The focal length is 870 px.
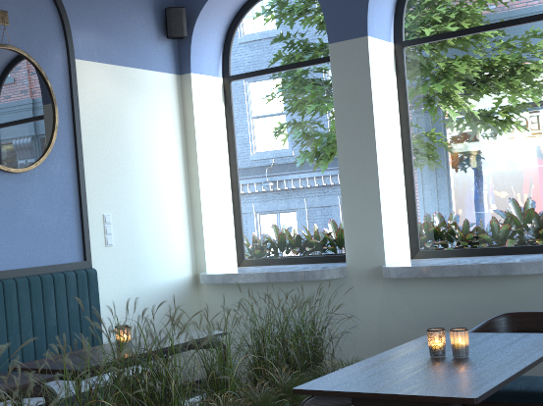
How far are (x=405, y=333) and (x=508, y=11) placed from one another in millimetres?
2440

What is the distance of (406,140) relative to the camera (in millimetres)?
6867

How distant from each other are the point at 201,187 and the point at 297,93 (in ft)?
3.68

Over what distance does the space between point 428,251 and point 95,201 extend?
256cm

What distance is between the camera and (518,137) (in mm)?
6449

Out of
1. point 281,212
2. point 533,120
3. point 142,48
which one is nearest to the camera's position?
point 533,120

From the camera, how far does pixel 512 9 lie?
21.2 ft

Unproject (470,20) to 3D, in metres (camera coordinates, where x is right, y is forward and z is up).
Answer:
(1.46, 6.61, 1.35)

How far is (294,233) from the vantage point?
7.42 metres

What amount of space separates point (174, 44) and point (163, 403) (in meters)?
4.35

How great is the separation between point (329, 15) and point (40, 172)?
2460mm

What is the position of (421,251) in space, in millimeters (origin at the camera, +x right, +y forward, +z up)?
(1151, 6823, -377)

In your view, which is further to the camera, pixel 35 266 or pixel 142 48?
pixel 142 48

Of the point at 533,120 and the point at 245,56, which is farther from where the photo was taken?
the point at 245,56

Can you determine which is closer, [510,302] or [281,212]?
[510,302]

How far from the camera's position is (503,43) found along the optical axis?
255 inches

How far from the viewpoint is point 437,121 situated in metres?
6.76

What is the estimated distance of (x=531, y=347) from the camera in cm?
385

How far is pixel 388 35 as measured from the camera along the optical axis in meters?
6.80

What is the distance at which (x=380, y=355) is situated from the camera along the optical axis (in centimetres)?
390

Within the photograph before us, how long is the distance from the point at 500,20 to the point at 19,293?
3.92 metres

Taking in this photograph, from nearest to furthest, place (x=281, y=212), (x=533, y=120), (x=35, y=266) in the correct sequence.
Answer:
(x=35, y=266) < (x=533, y=120) < (x=281, y=212)

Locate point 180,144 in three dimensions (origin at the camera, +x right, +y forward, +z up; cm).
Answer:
(-77, 730, 49)
